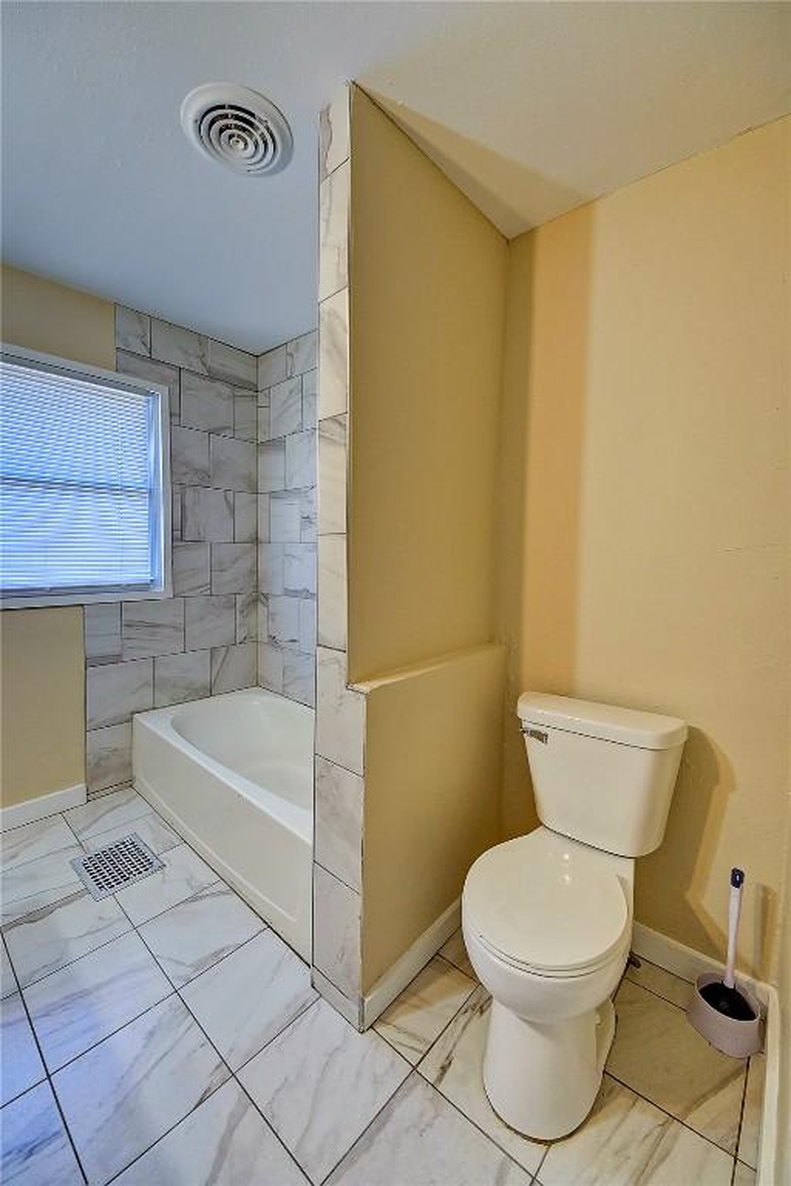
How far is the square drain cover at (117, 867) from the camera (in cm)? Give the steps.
Edge pixels: (81, 882), (152, 850)
True size ≈ 30.9 cm
Apparent size = √((152 − 81)² + (882 − 850)²) = 78 px
Focal length ≈ 460 px
Depth = focal length × true size ÷ apparent size = 460 × 30.9 ÷ 78 = 182.2 cm
